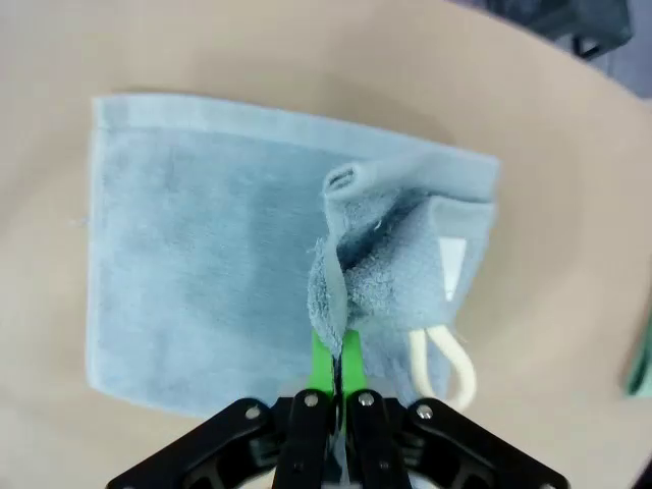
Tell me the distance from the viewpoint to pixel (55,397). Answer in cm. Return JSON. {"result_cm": 21.3}
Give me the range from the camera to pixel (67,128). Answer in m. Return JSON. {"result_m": 0.168}
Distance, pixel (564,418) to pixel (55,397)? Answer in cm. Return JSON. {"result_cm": 43.0}
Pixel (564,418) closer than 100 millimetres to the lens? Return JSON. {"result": false}
